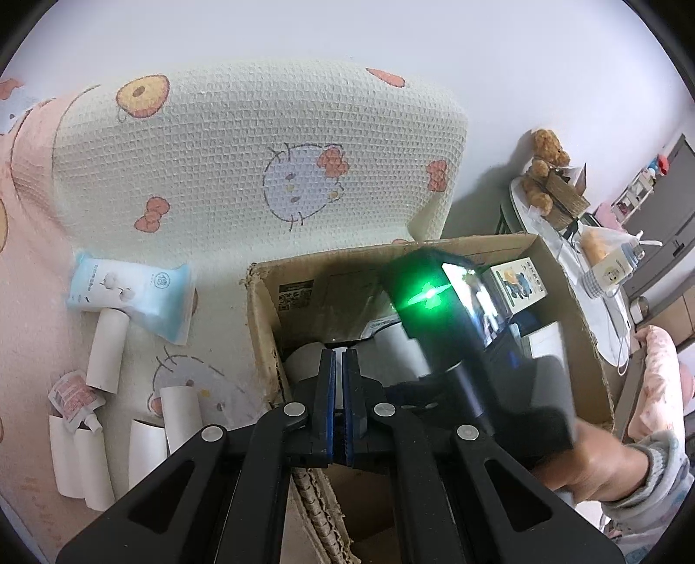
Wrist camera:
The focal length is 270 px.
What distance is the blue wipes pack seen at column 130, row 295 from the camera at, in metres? 0.252 m.
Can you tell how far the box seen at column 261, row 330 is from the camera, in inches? 4.6 in.
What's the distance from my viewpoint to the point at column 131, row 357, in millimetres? 245 mm.
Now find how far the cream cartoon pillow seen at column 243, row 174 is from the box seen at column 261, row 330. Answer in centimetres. 22.5 cm.
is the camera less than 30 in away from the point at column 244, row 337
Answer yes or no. Yes.
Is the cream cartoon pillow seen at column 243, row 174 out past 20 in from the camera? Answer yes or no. No.
